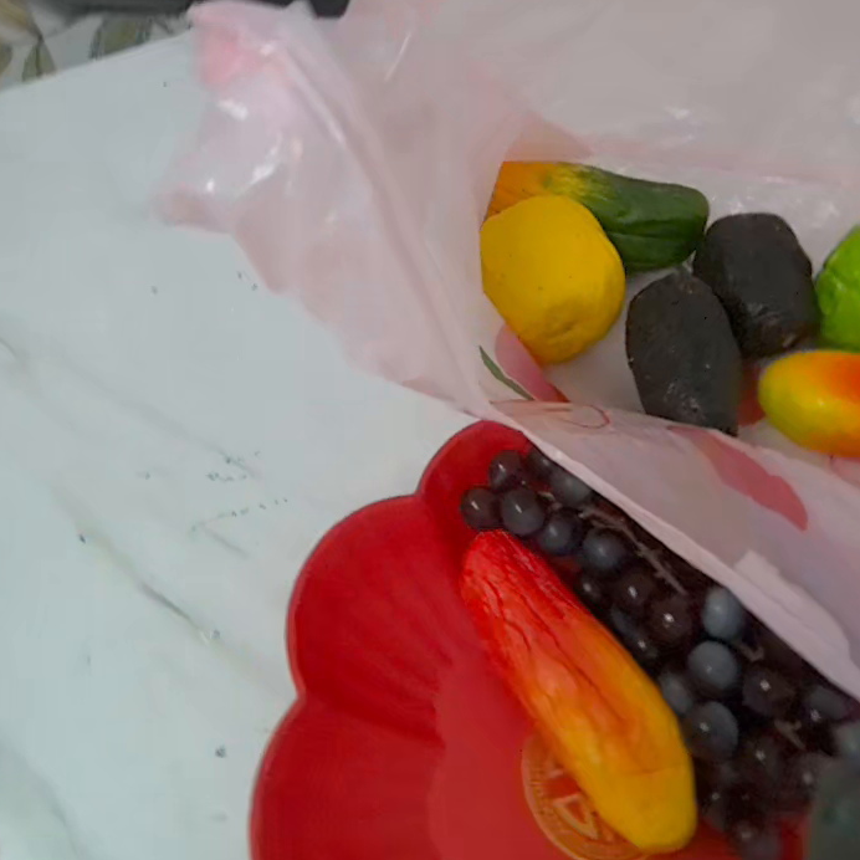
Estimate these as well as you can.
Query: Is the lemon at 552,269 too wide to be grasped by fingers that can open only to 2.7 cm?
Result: yes
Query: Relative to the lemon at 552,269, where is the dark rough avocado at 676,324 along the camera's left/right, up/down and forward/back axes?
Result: right by 5.8 cm, down by 2.5 cm and back by 0.5 cm
